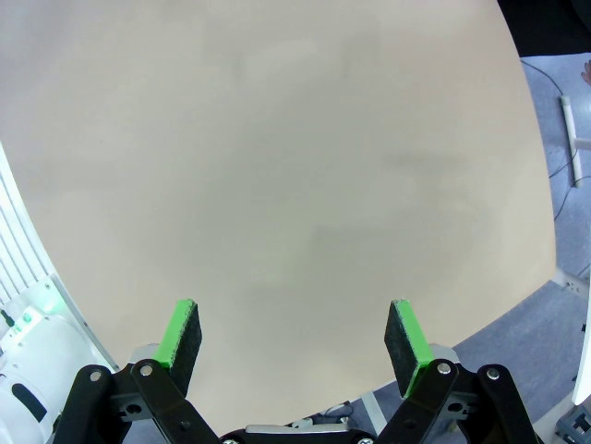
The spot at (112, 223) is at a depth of 29.6 cm.
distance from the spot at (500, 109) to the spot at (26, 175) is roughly 53.7 cm
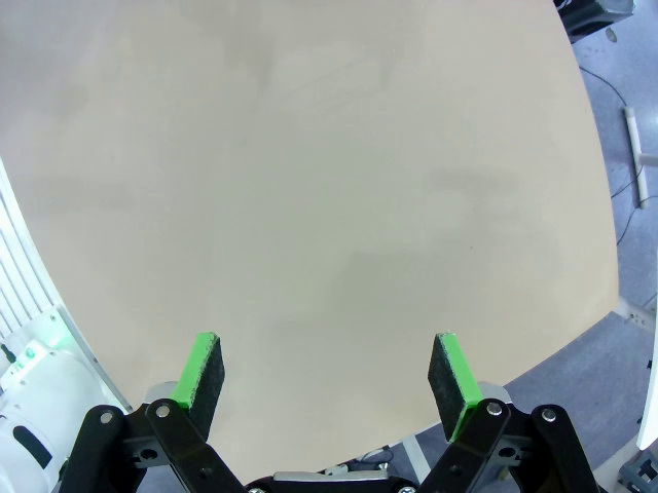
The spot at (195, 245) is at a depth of 30.5 cm.
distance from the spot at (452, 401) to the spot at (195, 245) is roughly 25.9 cm
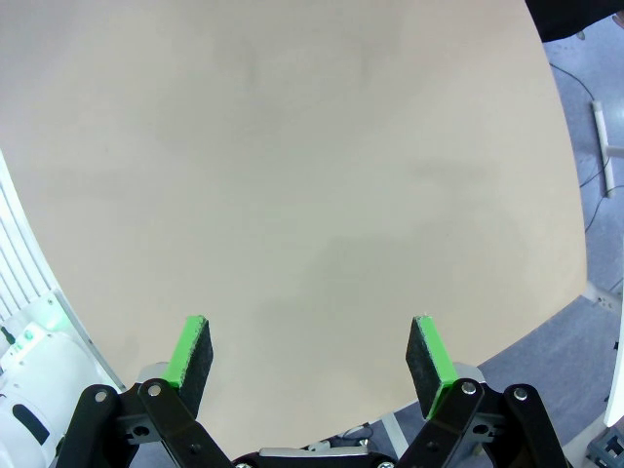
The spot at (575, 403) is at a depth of 175.3 cm.
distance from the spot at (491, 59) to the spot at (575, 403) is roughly 253.1 cm
